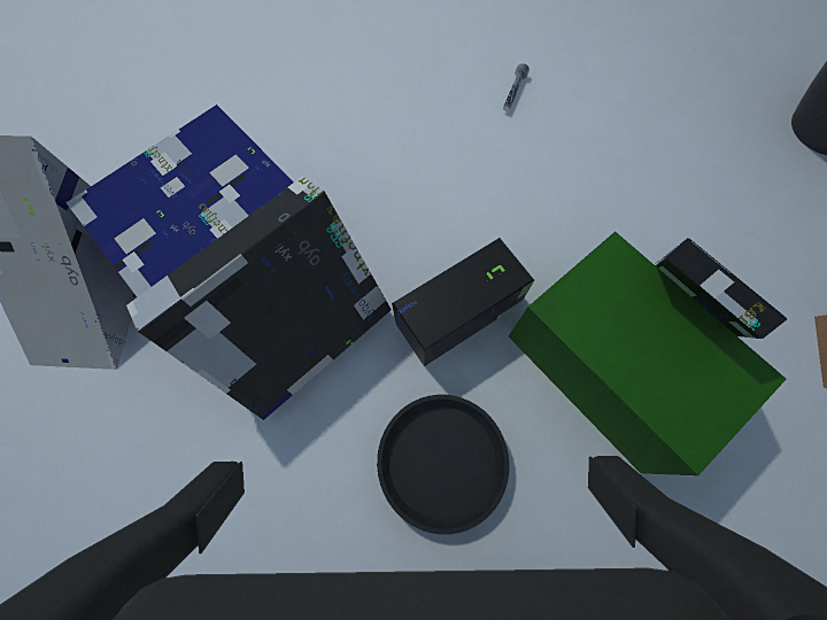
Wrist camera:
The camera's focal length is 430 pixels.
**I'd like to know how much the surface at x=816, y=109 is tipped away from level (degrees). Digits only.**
77

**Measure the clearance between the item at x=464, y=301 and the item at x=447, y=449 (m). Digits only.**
0.02

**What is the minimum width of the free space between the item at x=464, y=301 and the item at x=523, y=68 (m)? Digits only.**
0.12

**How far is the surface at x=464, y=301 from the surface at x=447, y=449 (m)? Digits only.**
0.08

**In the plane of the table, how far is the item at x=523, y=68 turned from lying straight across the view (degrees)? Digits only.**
68

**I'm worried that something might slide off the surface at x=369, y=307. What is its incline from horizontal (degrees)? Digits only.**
66

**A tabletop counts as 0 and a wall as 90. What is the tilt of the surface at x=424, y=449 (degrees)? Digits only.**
0

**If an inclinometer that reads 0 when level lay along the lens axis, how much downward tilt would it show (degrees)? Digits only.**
70

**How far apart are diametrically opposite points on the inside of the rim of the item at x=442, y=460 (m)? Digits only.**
0.06

